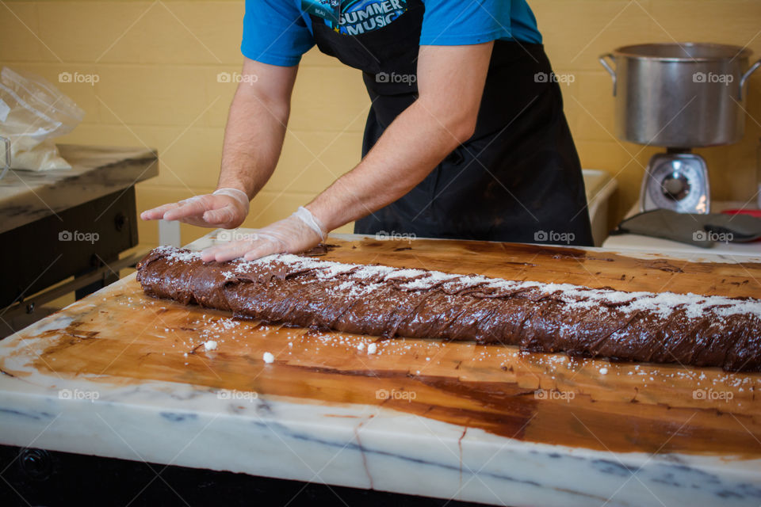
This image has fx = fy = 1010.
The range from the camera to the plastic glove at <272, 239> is 163.8 cm.
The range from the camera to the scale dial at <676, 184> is 222.0 cm.
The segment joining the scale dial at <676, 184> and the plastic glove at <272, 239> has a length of 101.7 cm.
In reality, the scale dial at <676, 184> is 14.4 cm wide.
